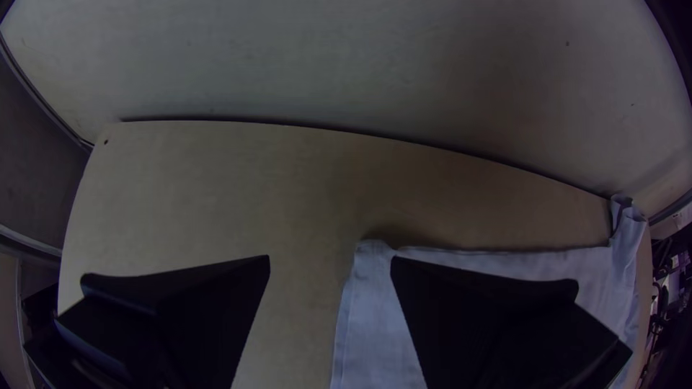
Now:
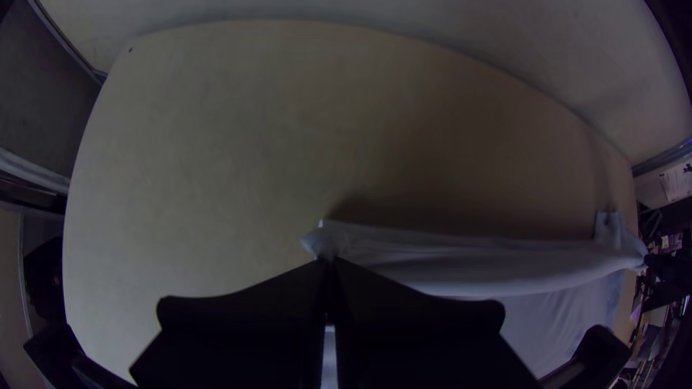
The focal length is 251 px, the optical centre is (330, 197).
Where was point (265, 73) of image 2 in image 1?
[260, 221]
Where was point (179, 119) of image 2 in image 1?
[159, 270]
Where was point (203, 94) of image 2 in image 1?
[184, 241]
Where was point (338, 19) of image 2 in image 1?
[356, 119]
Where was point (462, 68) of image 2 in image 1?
[504, 181]
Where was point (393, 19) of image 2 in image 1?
[429, 120]
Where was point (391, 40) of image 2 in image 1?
[425, 155]
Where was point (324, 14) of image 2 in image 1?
[338, 113]
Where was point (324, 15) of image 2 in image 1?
[337, 114]
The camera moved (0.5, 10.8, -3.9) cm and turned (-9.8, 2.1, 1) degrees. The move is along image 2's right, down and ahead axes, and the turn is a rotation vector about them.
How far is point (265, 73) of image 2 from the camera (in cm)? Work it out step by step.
Match in image 1: (260, 221)
Lens distortion: too large to triangulate
Depth by eye ≈ 21.4 cm
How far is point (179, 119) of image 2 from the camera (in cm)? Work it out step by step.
Match in image 1: (159, 270)
Lens distortion: too large to triangulate
Depth by eye ≈ 19.9 cm
